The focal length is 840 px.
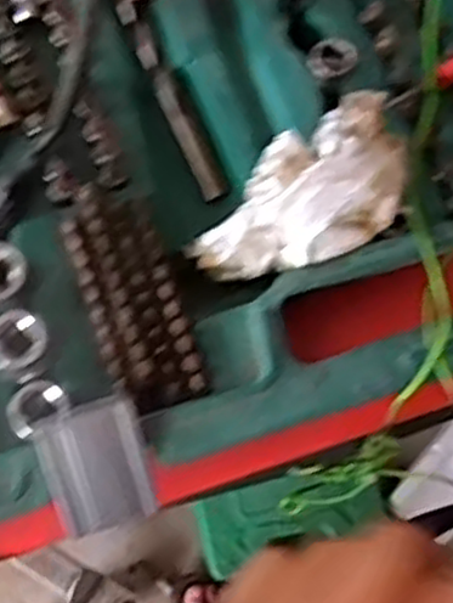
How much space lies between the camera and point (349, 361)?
0.352 metres

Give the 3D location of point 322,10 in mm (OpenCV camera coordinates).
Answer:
(41, -129, 392)

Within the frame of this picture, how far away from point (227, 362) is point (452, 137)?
0.146 metres

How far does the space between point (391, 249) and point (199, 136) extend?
0.334 ft

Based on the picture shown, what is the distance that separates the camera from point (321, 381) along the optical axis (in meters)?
0.348

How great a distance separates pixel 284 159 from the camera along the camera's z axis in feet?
1.107

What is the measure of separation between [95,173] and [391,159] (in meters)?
0.128

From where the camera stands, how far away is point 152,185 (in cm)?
37.7

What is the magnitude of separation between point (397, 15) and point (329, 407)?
180mm

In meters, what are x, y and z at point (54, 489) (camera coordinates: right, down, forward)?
(-0.068, 0.074, 0.320)

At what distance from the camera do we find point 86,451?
0.319m

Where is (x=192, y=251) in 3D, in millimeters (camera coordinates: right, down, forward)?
(-16, -22, 371)

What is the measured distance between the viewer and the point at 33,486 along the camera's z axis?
0.322 meters

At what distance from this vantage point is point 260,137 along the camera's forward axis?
1.288ft

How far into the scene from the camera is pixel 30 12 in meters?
0.397

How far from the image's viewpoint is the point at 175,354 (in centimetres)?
34.5

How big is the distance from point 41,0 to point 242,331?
18.5cm
